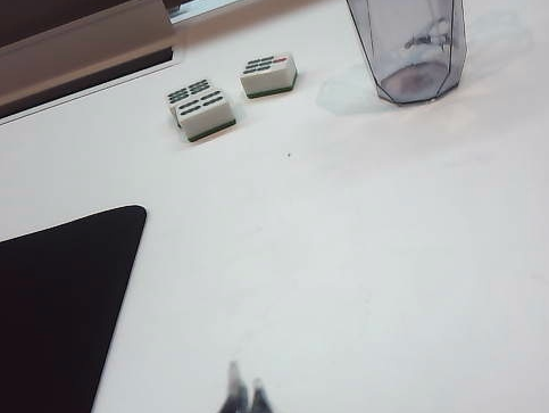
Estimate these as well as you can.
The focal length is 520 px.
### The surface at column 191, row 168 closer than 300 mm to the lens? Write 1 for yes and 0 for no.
0

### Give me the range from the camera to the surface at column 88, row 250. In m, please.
Approximately 0.357 m.

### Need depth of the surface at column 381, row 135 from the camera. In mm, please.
357 mm, roughly.

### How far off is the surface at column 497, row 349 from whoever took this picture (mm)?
It's 214 mm away.

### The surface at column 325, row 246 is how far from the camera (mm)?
It's 292 mm away.

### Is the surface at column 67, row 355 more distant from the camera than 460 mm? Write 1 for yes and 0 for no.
0

